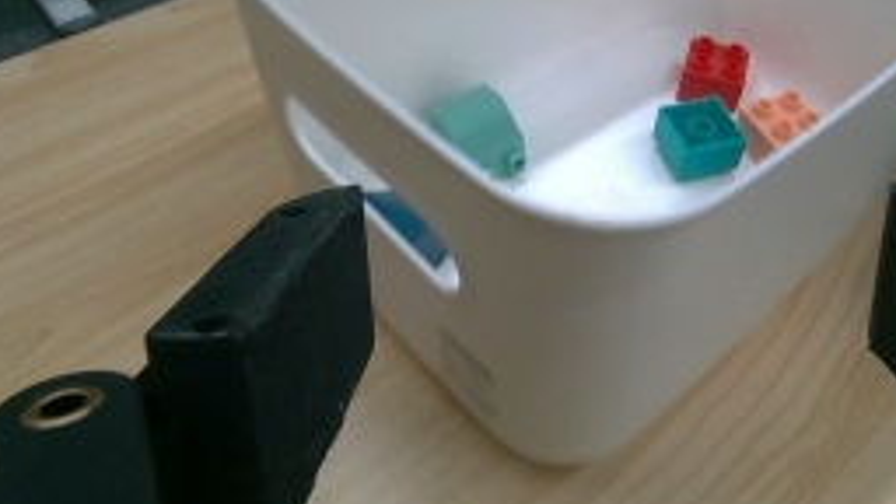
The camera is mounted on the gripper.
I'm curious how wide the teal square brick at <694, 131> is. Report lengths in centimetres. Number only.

3.7

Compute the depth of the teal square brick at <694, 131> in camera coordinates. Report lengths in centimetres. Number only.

35.3

